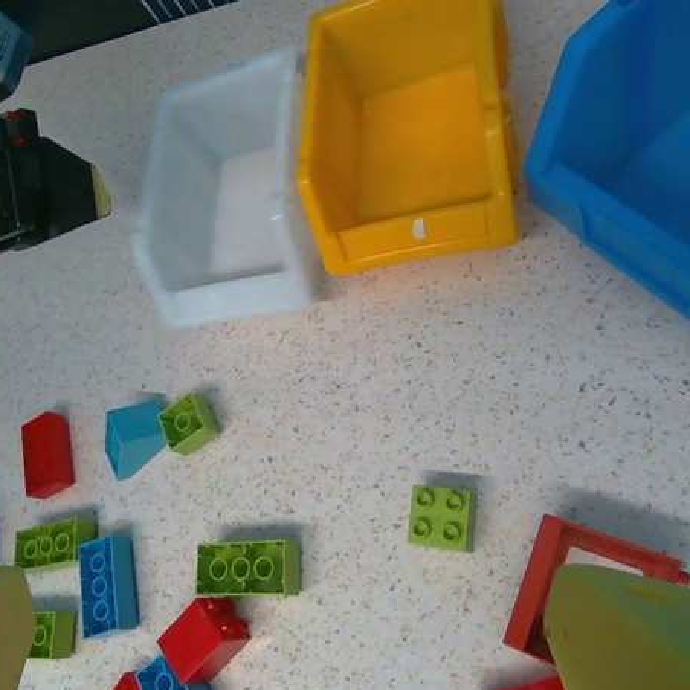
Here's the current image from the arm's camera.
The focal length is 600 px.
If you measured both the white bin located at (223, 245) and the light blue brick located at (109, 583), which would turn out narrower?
light blue brick

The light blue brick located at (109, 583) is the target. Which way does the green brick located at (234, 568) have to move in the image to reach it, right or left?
left

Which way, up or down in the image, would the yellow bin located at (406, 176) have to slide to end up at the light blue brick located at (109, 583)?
down

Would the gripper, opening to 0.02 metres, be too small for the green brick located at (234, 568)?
Yes

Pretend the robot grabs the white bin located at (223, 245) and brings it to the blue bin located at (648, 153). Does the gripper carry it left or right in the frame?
right

